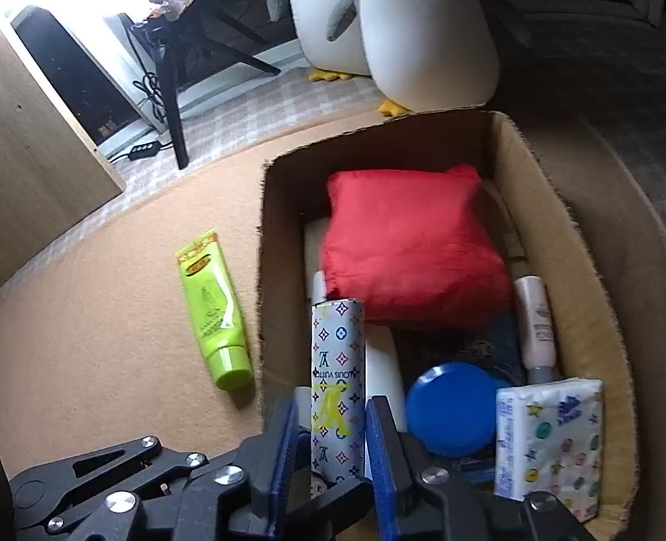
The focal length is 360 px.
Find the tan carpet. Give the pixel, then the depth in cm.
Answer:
(95, 331), 31.9 cm

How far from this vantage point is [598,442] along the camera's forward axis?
120 mm

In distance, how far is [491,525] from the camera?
5.7 cm

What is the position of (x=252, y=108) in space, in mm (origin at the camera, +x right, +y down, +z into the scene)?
(-101, -211, 422)

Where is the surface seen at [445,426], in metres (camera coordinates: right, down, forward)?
(0.056, 0.075, 0.158)

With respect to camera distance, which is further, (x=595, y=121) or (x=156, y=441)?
(x=595, y=121)

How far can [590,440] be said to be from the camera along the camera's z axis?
0.121m

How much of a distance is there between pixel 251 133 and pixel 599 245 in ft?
1.197

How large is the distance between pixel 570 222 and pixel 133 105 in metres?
0.550

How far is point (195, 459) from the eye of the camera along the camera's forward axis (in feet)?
0.374

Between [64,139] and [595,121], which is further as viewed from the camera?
[64,139]

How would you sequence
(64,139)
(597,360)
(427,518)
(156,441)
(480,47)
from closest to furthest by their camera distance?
(427,518) < (156,441) < (597,360) < (480,47) < (64,139)

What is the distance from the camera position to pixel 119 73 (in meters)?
0.379

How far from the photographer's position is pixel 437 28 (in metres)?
0.216

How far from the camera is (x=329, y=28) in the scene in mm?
279

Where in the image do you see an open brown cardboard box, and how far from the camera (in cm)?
(584, 284), 15.1 cm

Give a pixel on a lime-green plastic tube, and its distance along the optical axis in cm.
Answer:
[214, 308], 26.1 cm

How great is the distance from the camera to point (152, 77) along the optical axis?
0.382 metres

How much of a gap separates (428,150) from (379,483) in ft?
0.734

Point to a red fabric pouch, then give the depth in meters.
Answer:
(409,249), 0.182 meters

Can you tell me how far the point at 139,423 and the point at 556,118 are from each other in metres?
0.464
